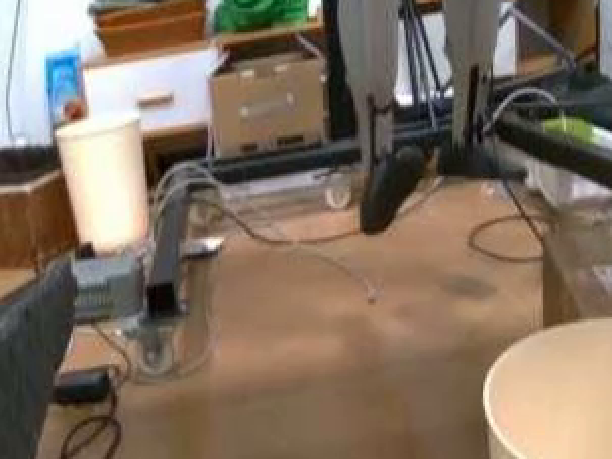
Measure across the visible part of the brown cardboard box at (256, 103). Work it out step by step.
Actual size: about 35.5 cm
Opposite edges: (212, 110), (324, 93)
Size in pixels = sqrt((324 - 212)^2 + (110 - 93)^2) = 113 px
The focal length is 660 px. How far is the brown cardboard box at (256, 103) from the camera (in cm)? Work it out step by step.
Distance = focal length * actual size / size in pixels = 660 * 35.5 / 113 = 207.3 cm
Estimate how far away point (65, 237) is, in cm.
193.2
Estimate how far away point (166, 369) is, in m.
1.219
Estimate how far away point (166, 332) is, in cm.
119.5
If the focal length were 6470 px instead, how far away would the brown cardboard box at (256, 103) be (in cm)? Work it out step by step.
Distance = focal length * actual size / size in pixels = 6470 * 35.5 / 113 = 2032.6 cm
